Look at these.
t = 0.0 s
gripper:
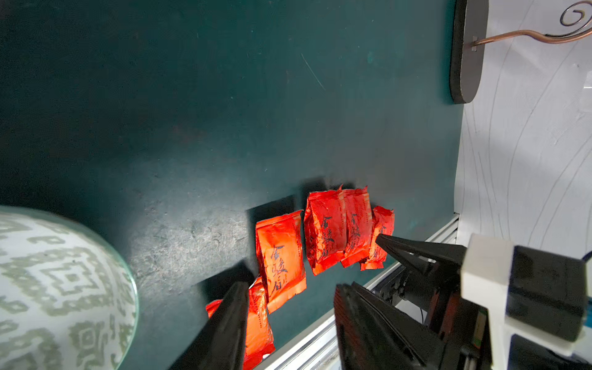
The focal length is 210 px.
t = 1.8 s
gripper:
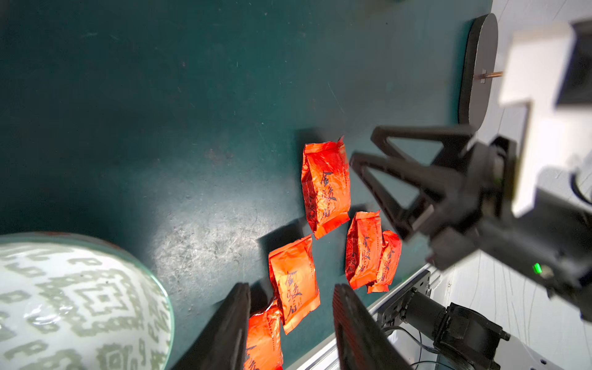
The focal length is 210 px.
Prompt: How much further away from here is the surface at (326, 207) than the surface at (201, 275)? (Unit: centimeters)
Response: 2.8

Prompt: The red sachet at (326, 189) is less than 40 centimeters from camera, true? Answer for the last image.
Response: Yes

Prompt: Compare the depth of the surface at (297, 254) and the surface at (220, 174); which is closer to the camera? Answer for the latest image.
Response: surface at (220, 174)

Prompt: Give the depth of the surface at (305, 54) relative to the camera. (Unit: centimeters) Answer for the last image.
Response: 20.0

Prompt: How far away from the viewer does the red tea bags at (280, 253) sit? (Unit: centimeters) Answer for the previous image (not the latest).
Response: 21.3

